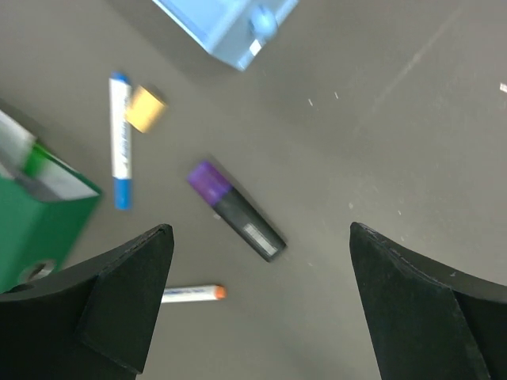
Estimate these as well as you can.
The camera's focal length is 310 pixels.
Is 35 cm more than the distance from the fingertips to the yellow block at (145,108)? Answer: Yes
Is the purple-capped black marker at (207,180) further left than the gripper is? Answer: Yes
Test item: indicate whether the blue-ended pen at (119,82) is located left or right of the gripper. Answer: Left
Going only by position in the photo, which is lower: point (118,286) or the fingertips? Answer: Point (118,286)
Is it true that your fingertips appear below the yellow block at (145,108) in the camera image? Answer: Yes
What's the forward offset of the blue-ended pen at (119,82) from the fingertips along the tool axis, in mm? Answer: Approximately 166 mm
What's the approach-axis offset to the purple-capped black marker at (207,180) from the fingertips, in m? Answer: Approximately 0.097 m
